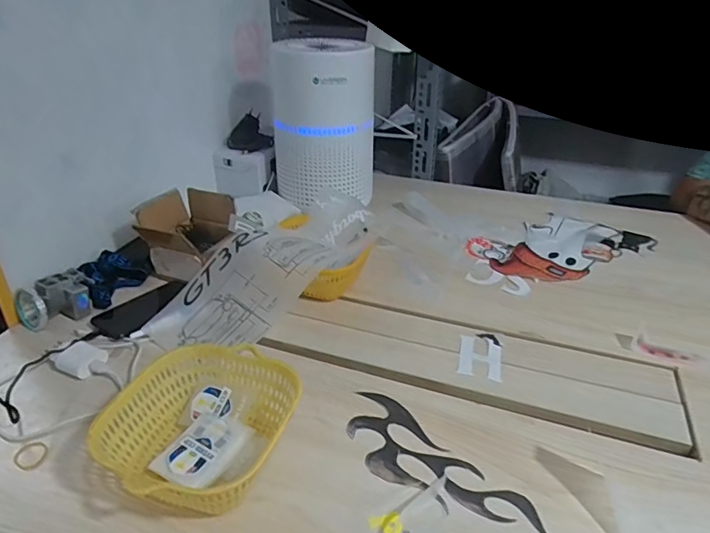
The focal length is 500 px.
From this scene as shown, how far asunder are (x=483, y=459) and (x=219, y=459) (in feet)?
0.865

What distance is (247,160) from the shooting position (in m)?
1.070

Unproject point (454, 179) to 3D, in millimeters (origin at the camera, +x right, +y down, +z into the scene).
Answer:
(271, -238, 1368)

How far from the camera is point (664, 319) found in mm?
732

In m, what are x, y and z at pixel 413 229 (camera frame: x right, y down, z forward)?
(0.115, -0.073, 0.981)

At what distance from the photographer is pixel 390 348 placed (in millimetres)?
666

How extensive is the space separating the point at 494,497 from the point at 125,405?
0.362 meters

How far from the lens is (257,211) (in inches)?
39.70

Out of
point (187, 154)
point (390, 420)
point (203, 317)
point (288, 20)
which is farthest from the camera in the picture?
point (288, 20)

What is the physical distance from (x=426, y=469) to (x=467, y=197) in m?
0.779

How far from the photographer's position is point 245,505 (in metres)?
0.463

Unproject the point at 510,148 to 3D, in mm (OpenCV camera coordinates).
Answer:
(413, -313, 1324)

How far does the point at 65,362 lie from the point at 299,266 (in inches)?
12.34

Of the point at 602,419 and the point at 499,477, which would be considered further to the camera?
the point at 602,419

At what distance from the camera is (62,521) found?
0.440 meters

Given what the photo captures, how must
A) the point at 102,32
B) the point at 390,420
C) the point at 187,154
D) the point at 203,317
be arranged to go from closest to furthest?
1. the point at 390,420
2. the point at 203,317
3. the point at 102,32
4. the point at 187,154

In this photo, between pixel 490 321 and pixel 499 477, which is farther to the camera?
pixel 490 321

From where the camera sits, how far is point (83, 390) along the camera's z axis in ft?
1.920

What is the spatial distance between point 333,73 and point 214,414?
654 millimetres

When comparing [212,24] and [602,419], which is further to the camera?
[212,24]

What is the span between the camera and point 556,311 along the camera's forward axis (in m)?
0.757

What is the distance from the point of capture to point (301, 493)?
475 mm

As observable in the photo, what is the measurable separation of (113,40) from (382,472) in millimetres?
796
